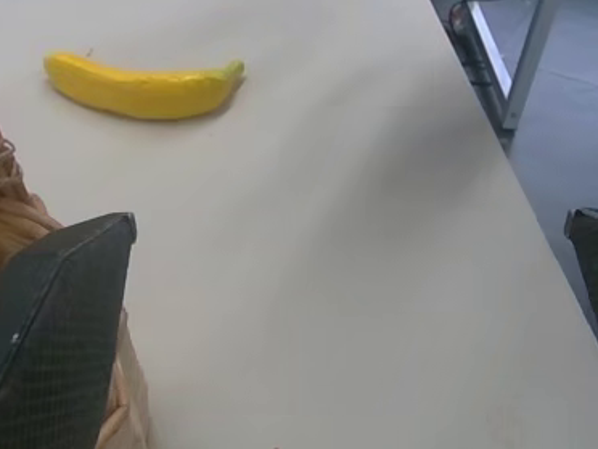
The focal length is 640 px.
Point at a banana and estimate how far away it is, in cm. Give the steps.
Pixel: (131, 94)
Endpoints: (52, 82), (232, 92)
Size in pixels = sqrt((232 - 52)**2 + (92 - 82)**2) = 180 px
Real size ~ 13.9 cm
Distance = focal length * real size / size in pixels = 640 * 13.9 / 180 = 49.4 cm
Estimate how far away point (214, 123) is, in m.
0.458
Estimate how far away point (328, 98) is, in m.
0.483
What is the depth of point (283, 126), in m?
0.455
